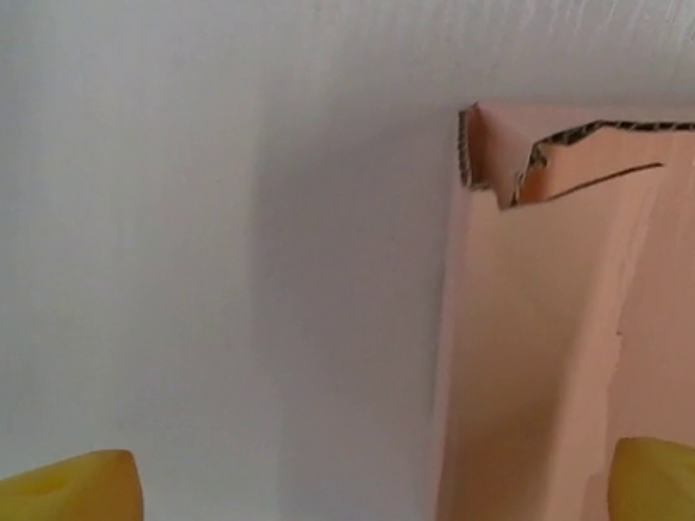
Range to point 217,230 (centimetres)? It's about 13.0 centimetres away.
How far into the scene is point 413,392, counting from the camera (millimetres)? That's 144 millimetres.
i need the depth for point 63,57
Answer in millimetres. The depth is 117 millimetres.
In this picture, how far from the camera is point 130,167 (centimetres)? 12.5 centimetres or so.
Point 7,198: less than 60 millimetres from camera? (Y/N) N.
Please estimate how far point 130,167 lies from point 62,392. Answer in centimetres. 5.6 centimetres or so.
